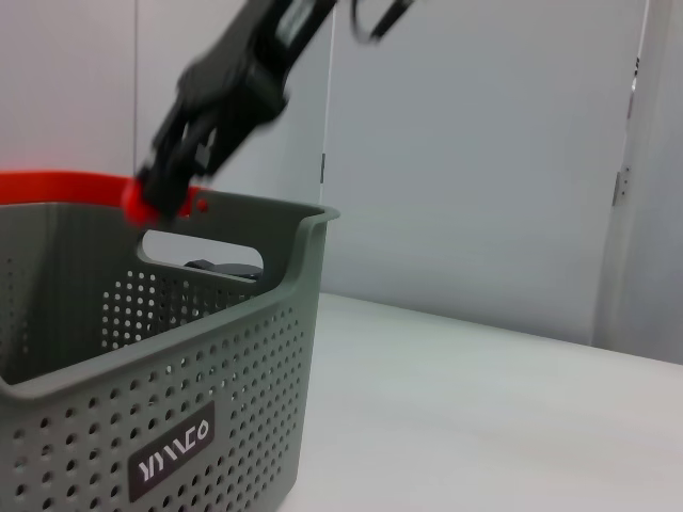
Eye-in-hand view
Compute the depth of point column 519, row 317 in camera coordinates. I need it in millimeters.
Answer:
Its depth is about 876 mm.
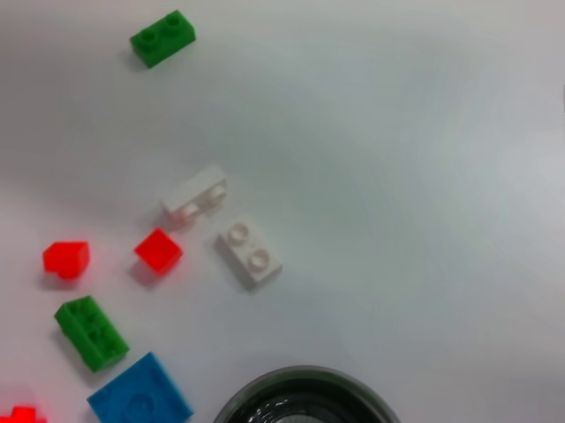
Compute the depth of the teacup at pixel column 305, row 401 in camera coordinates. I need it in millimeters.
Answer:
Its depth is about 219 mm.
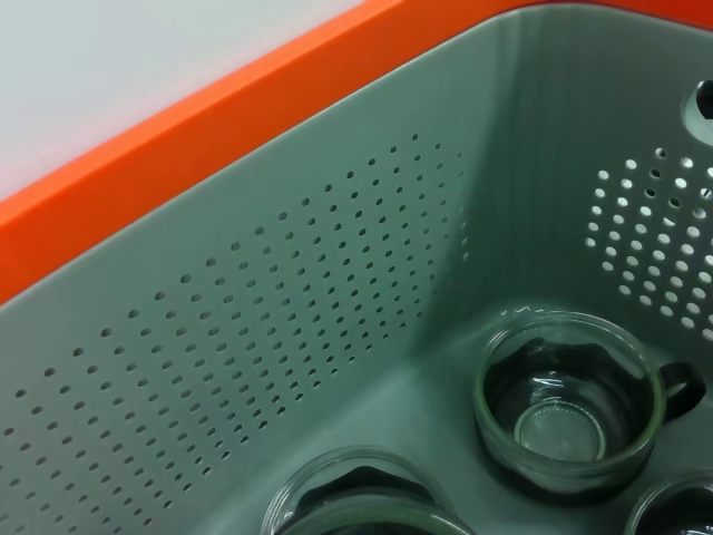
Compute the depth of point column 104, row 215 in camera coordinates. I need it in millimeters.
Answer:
Its depth is about 195 mm.
